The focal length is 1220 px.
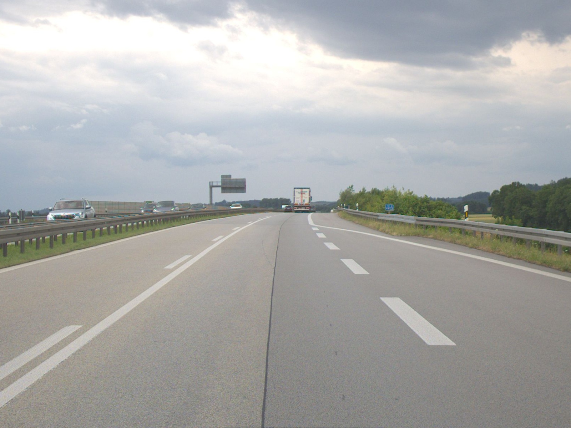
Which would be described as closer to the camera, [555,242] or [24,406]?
[24,406]

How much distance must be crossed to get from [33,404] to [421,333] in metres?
5.83

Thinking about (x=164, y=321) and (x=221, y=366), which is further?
(x=164, y=321)

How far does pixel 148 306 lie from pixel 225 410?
827 cm

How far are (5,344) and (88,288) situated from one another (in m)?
7.36

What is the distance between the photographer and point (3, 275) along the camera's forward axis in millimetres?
22945

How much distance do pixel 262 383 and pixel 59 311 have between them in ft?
21.2

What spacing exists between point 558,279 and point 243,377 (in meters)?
13.5

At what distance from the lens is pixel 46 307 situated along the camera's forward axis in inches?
654

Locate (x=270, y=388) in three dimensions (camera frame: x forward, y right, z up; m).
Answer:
(9.72, -0.12, -1.38)

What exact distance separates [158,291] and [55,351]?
7195 millimetres

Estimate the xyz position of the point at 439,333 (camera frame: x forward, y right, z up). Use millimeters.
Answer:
(13798, 1742, -1337)

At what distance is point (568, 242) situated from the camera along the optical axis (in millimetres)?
28601

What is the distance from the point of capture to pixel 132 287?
65.5 feet

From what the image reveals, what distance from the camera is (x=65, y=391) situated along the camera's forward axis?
9.51 m

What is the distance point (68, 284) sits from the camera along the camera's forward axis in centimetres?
2082

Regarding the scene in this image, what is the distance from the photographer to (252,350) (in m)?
12.1

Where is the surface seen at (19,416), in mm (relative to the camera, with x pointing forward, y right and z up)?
(8431, -1832, -1390)

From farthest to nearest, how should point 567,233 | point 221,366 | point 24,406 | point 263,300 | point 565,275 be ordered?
point 567,233, point 565,275, point 263,300, point 221,366, point 24,406

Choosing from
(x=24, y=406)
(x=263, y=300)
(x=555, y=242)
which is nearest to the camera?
(x=24, y=406)

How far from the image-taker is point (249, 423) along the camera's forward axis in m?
8.35

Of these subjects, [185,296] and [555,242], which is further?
[555,242]

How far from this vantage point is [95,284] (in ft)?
68.6
